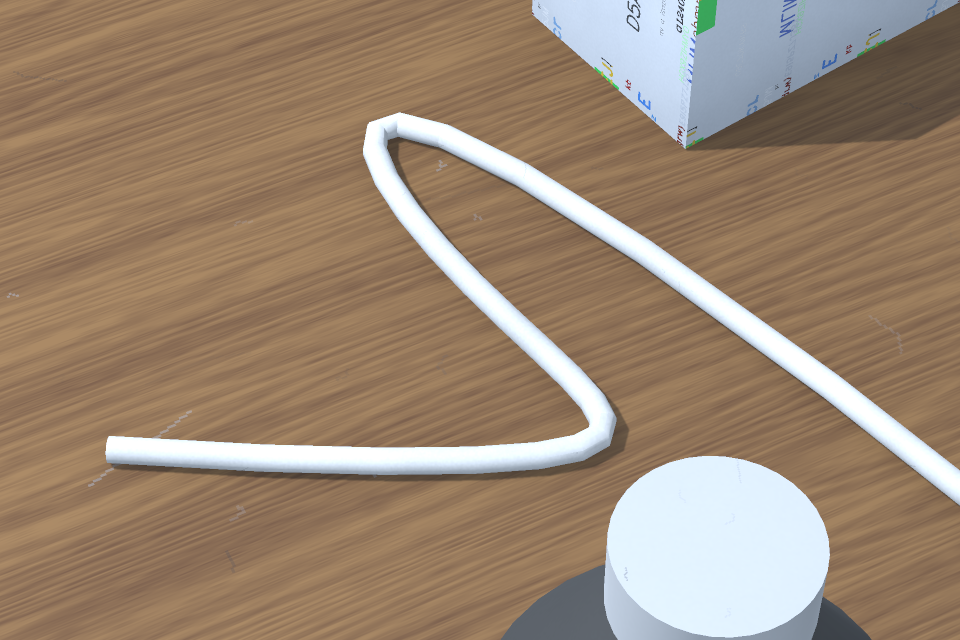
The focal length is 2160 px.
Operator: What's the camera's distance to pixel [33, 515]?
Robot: Depth: 50.2 centimetres.
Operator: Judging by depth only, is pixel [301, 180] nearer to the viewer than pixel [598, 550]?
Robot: nope
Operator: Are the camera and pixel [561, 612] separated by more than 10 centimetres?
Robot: yep
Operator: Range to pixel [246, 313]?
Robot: Roughly 54.3 centimetres.
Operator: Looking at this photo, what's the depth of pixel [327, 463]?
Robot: Roughly 50.4 centimetres.
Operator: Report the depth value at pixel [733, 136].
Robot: 58.4 centimetres or so.
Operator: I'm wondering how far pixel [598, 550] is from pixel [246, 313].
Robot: Best guess: 11.2 centimetres.
